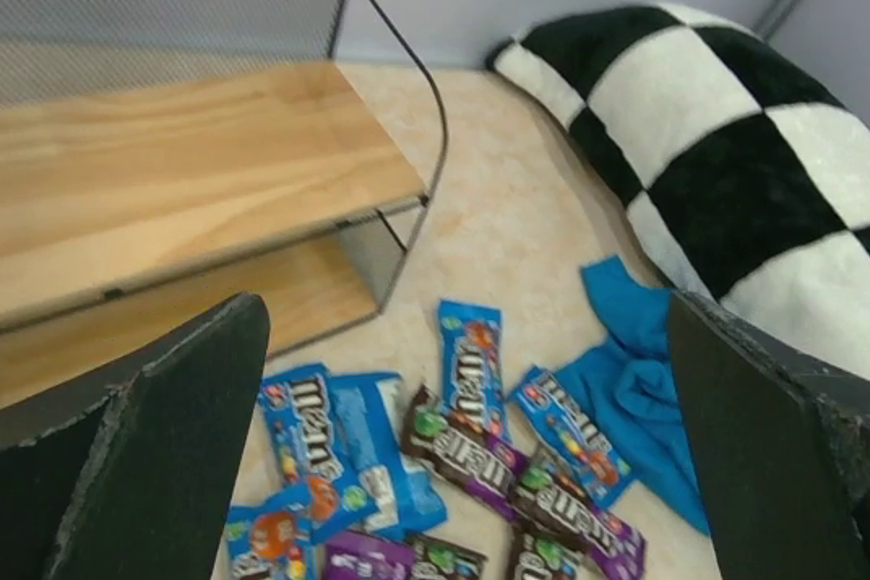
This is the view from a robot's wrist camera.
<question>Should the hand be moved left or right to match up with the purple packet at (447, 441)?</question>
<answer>left</answer>
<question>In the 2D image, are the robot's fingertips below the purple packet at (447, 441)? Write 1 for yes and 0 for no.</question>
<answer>0</answer>
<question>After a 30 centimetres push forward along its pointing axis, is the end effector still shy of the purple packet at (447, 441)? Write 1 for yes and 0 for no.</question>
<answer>0</answer>
